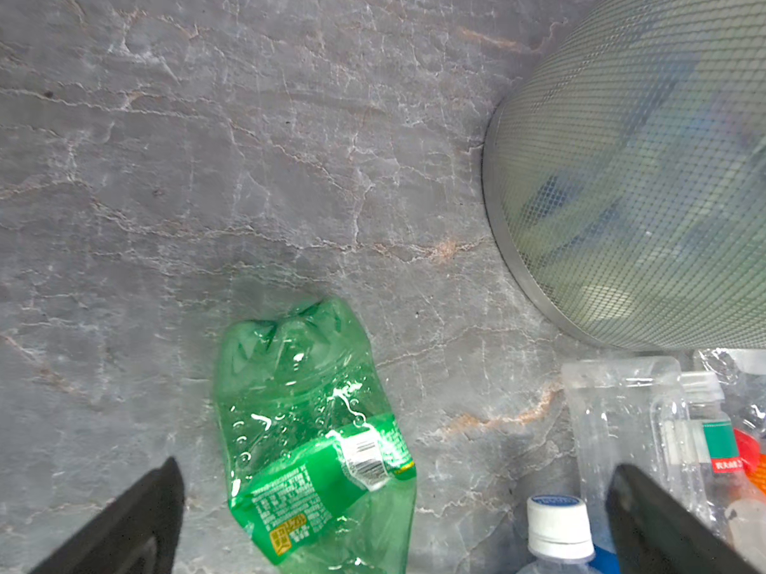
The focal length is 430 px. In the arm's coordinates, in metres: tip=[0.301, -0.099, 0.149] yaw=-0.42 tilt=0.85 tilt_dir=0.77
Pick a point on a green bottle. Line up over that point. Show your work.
Green bottle: at (322, 475)
Going straight down, the gripper lands at: (280, 448)
Error right in the image ≈ 0.021 m
Error up in the image ≈ -0.013 m
Image right, in the arm's axes = (cos(yaw), sin(yaw)) = (cos(-0.42), sin(-0.42)) = (0.913, -0.408)
Image up, in the arm's axes = (-sin(yaw), cos(yaw)) = (0.408, 0.913)
Move = error right × image right + error up × image up = 0.021 × (0.913, -0.408) + (-0.013) × (0.408, 0.913) = (0.014, -0.020) m
New position = tip + move = (0.301, -0.099) + (0.014, -0.020) = (0.315, -0.119) m
Distance to move = √(0.014² + (-0.020)²) = 0.024 m
Lined up before the move (within 0.02 m)? 0.024 ≥ 0.02, so no
